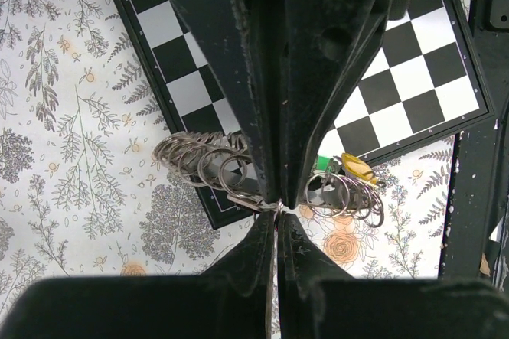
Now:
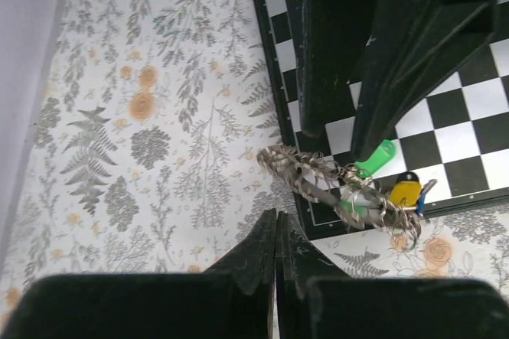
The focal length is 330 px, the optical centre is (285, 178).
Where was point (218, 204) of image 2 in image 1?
[112, 207]
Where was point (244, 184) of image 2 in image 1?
[137, 180]
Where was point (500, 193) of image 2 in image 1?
[390, 149]
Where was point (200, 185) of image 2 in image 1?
[86, 190]
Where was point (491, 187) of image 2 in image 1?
[381, 145]
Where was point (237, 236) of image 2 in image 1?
[143, 237]
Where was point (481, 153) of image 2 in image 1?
[369, 113]
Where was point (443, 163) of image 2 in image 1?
[336, 128]
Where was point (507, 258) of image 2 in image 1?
[402, 205]
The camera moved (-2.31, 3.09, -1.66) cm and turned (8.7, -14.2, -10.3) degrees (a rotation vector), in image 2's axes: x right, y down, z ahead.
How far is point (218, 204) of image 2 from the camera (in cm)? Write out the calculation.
Match in image 1: (112, 207)
Lens distortion: small
Without the rotation = (112, 207) rotated by (-8.7, 14.2, 10.3) degrees = (197, 231)
Parallax in y = 231 - 204 = 27 px
Pixels from centre = 231 - 178 = 53 px
Depth = (focal length * move down - pixels from centre * move ahead) / parallax = (330 * 3.09 - 53 * (-1.66)) / 27 = (1019.7 - (-87.98)) / 27 = 1107.68 / 27 = 41.0 cm
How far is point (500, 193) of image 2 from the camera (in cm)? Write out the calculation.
Match in image 1: (390, 149)
Lens distortion: small
Without the rotation = (390, 149) rotated by (-8.7, 14.2, 10.3) degrees = (489, 228)
Parallax in y = 228 - 193 = 35 px
Pixels from centre = 228 - 178 = 50 px
Depth = (focal length * move down - pixels from centre * move ahead) / parallax = (330 * 3.09 - 50 * (-1.66)) / 35 = (1019.7 - (-83)) / 35 = 1102.7 / 35 = 31.5 cm
